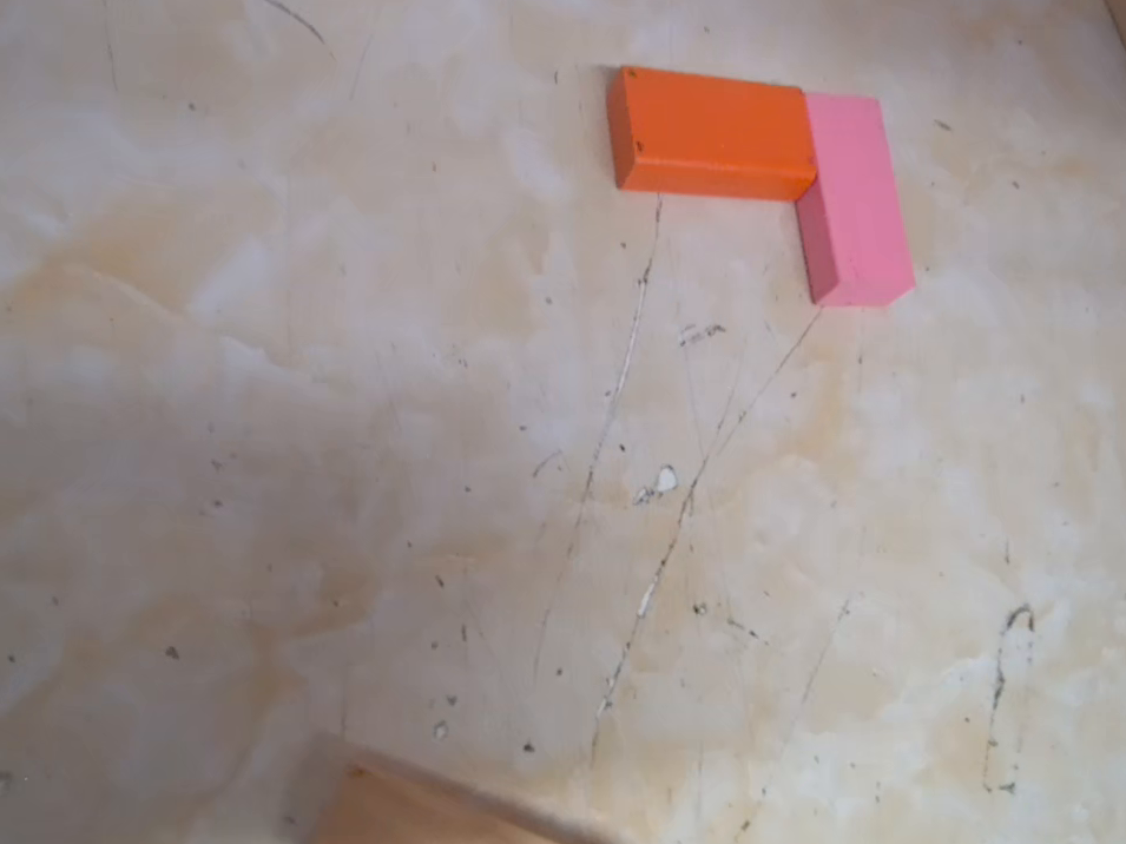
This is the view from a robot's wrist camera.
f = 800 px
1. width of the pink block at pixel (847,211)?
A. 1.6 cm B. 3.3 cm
B
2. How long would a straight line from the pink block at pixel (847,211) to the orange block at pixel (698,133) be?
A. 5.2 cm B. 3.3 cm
A
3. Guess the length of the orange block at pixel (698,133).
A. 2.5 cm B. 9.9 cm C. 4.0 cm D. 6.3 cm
D
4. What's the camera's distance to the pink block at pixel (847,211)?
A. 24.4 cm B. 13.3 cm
A
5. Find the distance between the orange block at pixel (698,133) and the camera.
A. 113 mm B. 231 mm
B
